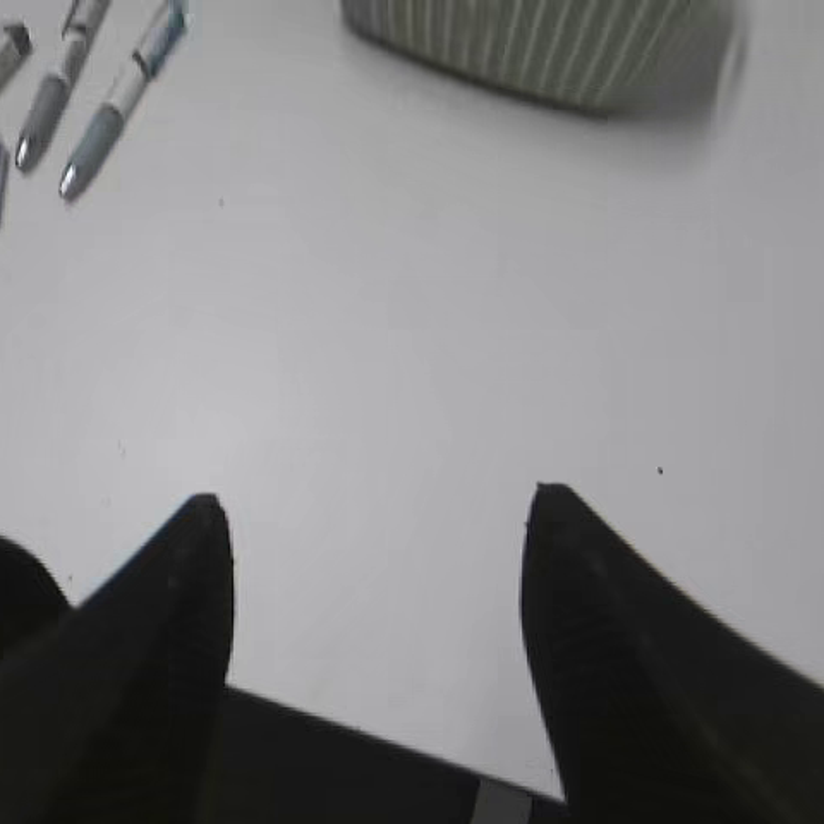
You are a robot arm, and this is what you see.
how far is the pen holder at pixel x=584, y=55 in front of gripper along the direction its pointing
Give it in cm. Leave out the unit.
33.7

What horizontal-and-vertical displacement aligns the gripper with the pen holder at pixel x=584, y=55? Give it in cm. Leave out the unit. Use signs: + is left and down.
[-10.4, -4.7]

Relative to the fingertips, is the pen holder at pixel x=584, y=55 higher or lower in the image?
higher

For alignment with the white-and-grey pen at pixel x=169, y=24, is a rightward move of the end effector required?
no

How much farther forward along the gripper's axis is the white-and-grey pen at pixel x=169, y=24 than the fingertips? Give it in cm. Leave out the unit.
39.4

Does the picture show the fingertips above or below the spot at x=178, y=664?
above

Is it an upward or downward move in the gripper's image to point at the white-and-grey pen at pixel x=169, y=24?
up

